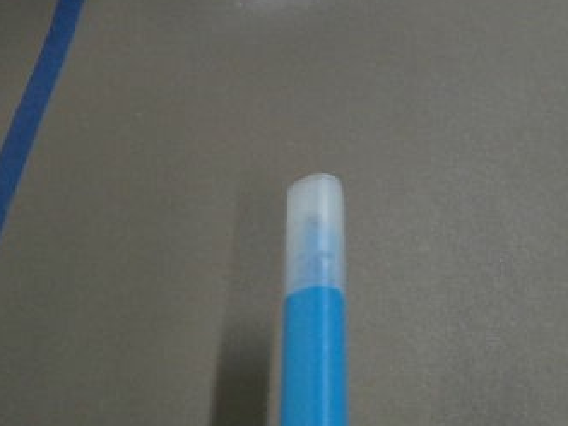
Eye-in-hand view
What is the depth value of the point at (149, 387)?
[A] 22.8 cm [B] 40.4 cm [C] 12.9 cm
[A] 22.8 cm

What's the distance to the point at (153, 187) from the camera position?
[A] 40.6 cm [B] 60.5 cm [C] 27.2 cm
[C] 27.2 cm

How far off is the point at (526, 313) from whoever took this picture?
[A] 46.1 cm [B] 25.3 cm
[B] 25.3 cm

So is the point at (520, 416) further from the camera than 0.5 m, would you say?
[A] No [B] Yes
[A] No

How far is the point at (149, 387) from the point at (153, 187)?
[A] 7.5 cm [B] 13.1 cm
[A] 7.5 cm

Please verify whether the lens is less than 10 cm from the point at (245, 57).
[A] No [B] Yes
[A] No

